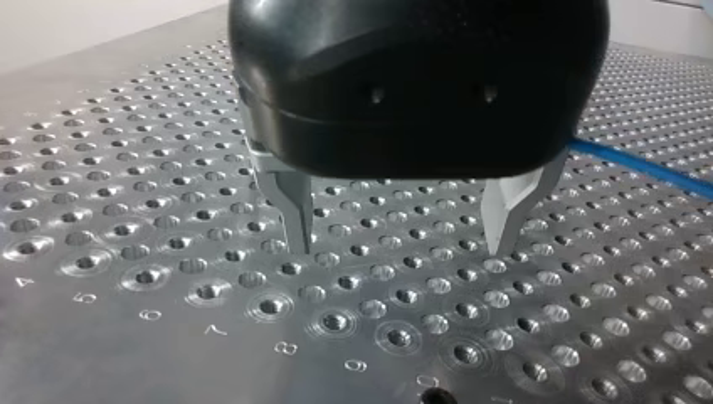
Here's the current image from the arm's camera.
camera range to the spot at pixel (x=158, y=105) - 0.281 meters.
the spot at pixel (x=78, y=160) depth from viewpoint - 0.216 meters.
the spot at pixel (x=434, y=310) / the spot at pixel (x=636, y=324) distance - 0.071 meters.
distance from the spot at pixel (x=320, y=221) to the spot at pixel (x=78, y=160) - 0.107 meters.
